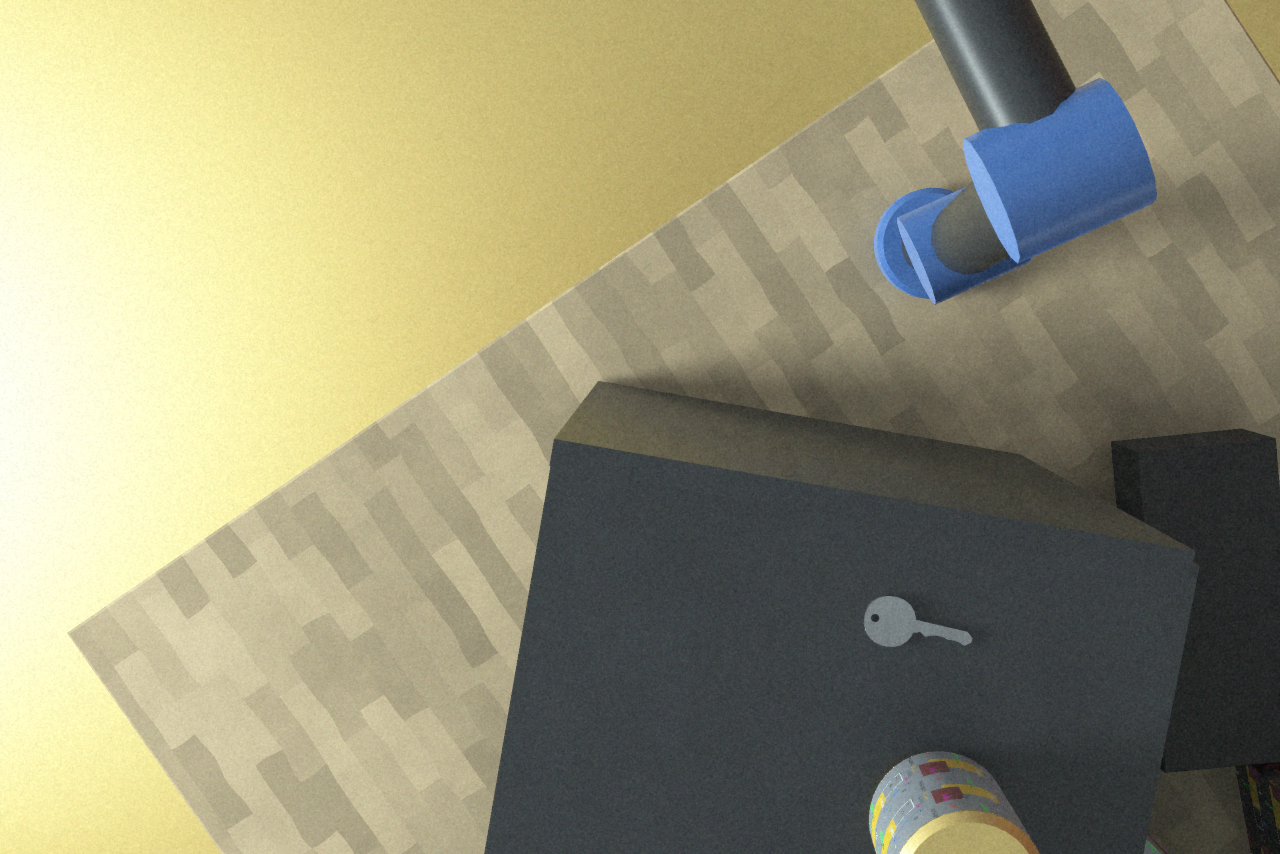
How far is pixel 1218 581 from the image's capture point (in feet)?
4.828

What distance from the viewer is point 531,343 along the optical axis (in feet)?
5.125

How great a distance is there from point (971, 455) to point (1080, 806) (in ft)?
1.458

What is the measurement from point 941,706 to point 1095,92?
30.1 centimetres

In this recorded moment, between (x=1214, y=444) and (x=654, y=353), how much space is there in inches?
15.57

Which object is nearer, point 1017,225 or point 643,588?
point 1017,225

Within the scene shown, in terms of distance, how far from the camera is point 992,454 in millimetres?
1502

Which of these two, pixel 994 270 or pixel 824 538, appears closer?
pixel 824 538

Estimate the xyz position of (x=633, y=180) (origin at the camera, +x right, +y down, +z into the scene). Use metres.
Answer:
(-0.007, -0.271, 2.378)

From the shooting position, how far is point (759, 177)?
1.550 meters

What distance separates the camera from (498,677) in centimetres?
158.0

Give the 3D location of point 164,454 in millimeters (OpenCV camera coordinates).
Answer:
(-529, 31, 2410)

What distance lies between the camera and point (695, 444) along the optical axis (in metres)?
1.141

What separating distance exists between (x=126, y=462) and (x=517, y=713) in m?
1.468

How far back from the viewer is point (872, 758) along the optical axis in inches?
40.84

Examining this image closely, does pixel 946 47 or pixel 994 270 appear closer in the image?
pixel 946 47

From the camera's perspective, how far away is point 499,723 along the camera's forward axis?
1.583 meters
